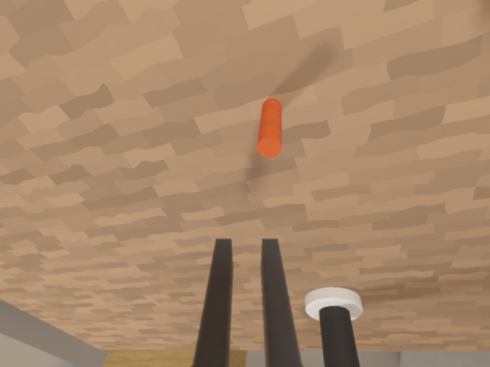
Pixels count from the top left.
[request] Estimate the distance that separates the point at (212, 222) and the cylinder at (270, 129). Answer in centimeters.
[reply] 18.8 centimeters
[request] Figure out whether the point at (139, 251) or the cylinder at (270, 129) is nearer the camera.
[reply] the cylinder at (270, 129)
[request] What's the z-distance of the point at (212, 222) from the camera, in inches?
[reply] 13.2 inches
